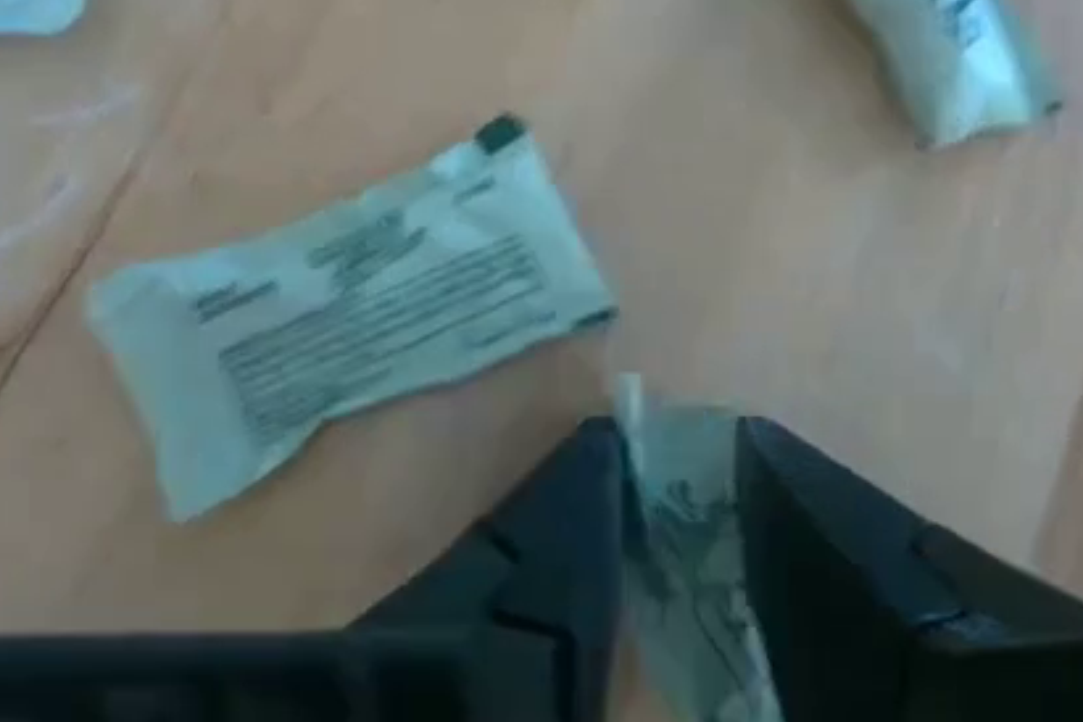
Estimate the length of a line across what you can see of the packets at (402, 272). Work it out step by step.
True size ≈ 5.9 cm
Opposite edges: (134, 404), (557, 196)
Size in the image = √((557 − 134)² + (404 − 196)²) = 471 px
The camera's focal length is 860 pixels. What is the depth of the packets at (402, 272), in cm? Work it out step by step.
Depth = focal length × true size ÷ size in the image = 860 × 5.9 ÷ 471 = 10.8 cm
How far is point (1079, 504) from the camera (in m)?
0.116
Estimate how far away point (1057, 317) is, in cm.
12.0
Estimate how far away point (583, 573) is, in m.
0.072
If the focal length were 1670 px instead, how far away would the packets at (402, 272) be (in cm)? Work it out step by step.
Depth = focal length × true size ÷ size in the image = 1670 × 5.9 ÷ 471 = 20.9 cm
